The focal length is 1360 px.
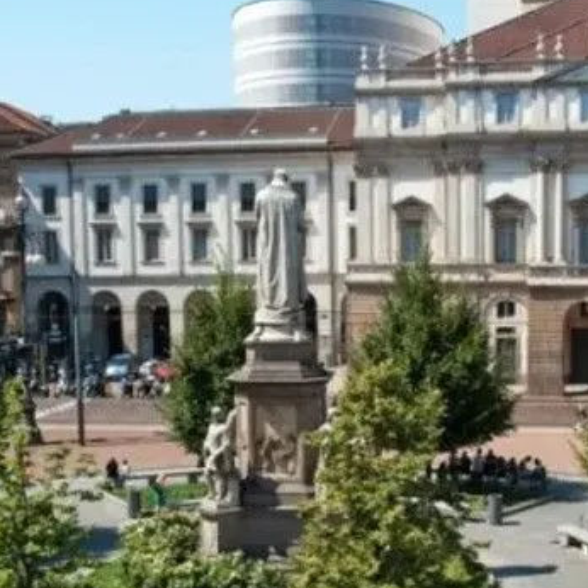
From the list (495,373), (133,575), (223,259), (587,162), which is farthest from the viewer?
(223,259)

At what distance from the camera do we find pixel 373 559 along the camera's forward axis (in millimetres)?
18970

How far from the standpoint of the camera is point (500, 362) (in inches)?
1778

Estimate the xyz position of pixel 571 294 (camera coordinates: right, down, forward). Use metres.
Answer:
(13.11, 0.05, 64.10)

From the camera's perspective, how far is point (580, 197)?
64334 millimetres

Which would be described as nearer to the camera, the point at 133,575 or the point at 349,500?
the point at 349,500

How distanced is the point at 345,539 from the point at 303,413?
9789 millimetres

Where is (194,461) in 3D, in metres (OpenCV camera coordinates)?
(-3.50, 5.89, 47.52)

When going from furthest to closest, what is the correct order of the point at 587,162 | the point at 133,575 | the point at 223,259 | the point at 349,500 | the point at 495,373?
the point at 223,259, the point at 587,162, the point at 495,373, the point at 133,575, the point at 349,500

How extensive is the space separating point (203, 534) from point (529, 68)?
40480mm

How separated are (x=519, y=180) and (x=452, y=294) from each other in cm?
1751

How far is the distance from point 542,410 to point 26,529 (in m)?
44.5

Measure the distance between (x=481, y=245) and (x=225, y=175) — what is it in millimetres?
17735

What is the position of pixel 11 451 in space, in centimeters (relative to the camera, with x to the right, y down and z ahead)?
(-441, 245, 2109)

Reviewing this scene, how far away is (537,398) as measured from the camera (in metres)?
64.3

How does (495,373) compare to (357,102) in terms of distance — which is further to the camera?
(357,102)

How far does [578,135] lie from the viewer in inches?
2503

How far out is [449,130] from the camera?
64912 mm

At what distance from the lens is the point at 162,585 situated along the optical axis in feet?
89.2

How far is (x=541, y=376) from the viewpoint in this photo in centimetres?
6458

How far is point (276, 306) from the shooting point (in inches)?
1166

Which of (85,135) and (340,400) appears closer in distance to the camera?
(340,400)

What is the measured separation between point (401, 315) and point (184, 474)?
879 centimetres
